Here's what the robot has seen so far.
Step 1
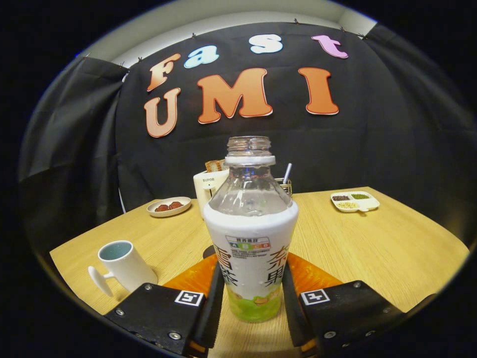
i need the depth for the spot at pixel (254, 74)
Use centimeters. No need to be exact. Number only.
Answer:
57
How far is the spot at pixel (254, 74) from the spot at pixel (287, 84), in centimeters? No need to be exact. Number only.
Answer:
15
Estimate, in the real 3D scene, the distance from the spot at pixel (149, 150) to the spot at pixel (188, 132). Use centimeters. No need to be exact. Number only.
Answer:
29
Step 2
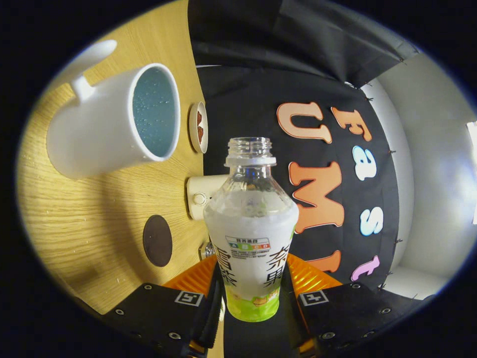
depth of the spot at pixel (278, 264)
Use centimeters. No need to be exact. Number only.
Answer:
9
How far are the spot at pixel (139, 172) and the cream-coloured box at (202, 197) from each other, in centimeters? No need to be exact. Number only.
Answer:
16
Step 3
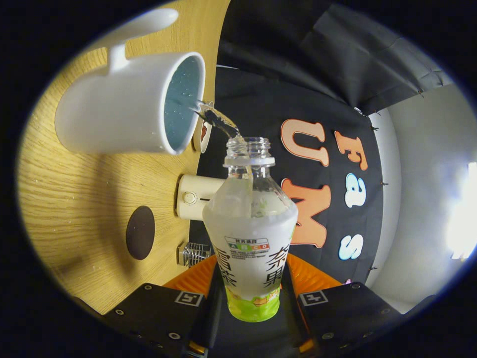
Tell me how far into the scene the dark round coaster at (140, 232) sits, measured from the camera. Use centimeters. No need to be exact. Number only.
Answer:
19
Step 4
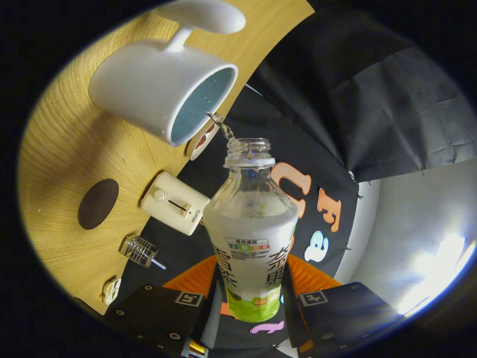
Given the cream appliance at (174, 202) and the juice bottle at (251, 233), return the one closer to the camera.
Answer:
juice bottle
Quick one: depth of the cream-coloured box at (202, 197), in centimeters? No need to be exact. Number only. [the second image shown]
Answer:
34
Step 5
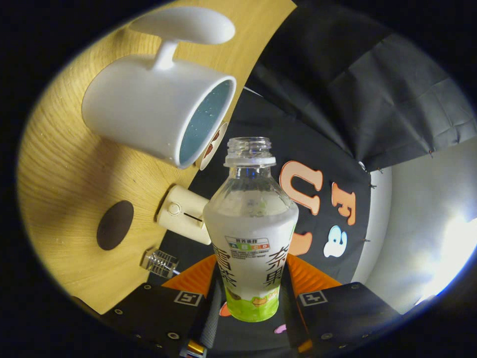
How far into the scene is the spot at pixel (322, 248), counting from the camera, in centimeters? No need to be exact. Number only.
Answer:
70
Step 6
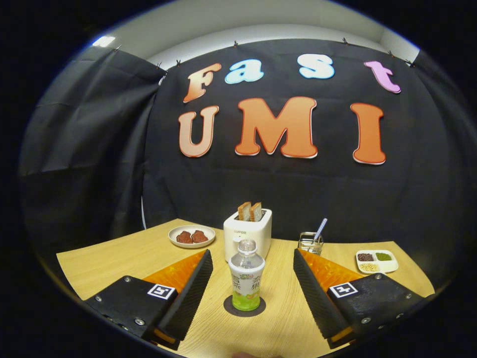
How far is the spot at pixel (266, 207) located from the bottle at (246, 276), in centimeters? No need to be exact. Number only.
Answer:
45
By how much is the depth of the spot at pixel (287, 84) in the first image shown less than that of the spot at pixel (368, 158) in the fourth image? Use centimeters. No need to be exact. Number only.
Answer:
39
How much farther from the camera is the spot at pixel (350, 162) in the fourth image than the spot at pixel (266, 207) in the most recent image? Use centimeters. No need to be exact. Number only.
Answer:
43
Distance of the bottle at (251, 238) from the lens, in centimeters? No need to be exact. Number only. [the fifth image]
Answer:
7
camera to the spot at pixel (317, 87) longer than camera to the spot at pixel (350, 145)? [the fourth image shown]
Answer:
no
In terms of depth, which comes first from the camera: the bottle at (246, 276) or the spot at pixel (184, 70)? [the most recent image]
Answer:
bottle at (246, 276)
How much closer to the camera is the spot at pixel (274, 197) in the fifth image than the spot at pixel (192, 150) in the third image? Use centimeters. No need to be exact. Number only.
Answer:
39
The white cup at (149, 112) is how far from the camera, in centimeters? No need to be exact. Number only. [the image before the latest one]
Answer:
6
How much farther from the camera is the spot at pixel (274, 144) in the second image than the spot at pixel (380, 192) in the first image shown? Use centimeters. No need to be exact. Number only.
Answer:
26
